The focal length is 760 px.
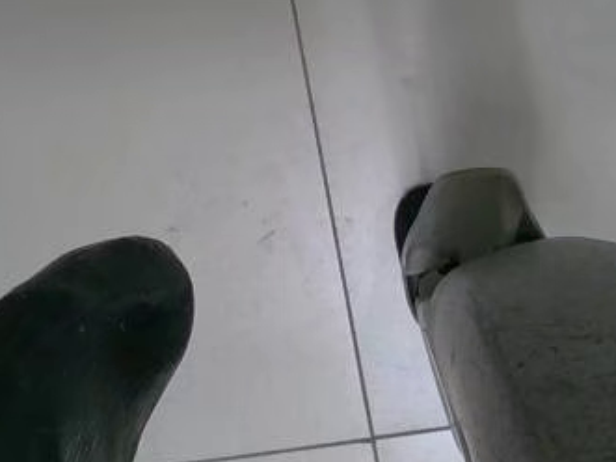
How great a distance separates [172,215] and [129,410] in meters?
0.546

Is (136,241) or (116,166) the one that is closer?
(136,241)

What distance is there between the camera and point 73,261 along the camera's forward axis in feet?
0.287

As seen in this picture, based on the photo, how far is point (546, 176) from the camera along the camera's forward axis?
56.8 cm

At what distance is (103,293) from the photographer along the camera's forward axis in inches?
3.15

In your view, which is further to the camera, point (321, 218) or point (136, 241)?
point (321, 218)

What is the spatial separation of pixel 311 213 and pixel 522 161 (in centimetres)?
16.9

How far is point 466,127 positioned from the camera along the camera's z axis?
0.573 metres

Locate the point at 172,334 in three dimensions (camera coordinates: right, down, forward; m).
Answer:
(-0.017, 0.013, 0.096)

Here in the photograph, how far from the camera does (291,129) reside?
59.7cm

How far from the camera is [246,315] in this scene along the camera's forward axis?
2.054 feet

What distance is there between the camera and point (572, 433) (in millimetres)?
115

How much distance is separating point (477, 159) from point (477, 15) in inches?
4.25

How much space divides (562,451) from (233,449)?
0.558 m

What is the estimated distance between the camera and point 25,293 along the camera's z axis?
7.9 centimetres

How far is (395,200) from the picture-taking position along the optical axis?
593mm

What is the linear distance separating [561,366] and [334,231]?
0.475 meters

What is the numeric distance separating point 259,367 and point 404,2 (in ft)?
1.031

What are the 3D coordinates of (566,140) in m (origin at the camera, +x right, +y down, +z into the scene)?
(0.198, -0.069, 0.562)

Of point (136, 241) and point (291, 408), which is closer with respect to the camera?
point (136, 241)

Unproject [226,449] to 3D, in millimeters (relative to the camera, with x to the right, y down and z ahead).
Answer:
(-68, 184, 641)
